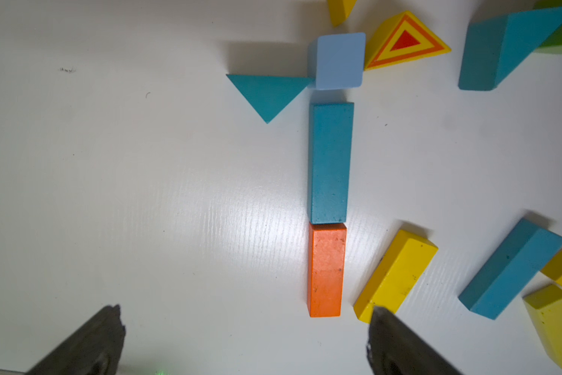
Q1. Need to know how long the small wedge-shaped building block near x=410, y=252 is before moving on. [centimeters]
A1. about 9.3 cm

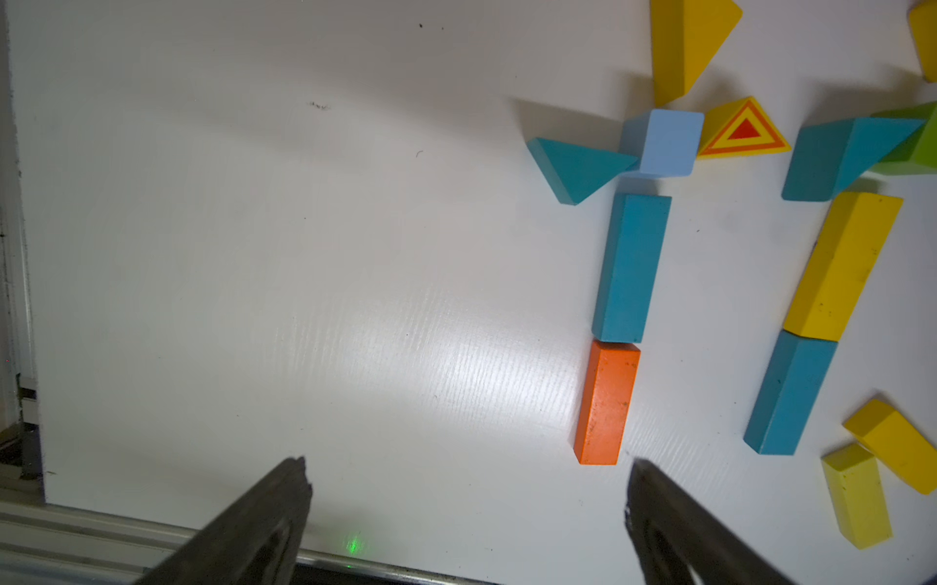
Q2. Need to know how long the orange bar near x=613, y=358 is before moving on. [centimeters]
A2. about 9.1 cm

